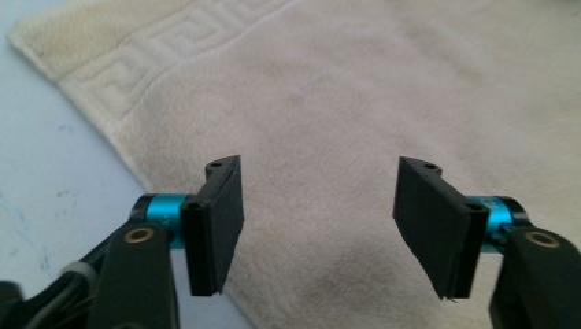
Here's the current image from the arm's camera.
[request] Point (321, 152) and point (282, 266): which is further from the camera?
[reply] point (321, 152)
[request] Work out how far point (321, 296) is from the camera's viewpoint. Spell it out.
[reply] one hundred twelve millimetres
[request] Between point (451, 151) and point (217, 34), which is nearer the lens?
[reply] point (451, 151)
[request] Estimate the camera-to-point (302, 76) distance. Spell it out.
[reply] one hundred sixty-six millimetres
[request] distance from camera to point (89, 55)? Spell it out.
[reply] one hundred sixty-four millimetres
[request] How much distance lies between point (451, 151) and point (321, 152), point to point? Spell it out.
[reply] sixty-six millimetres
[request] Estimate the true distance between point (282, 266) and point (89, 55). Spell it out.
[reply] one hundred fifty-five millimetres
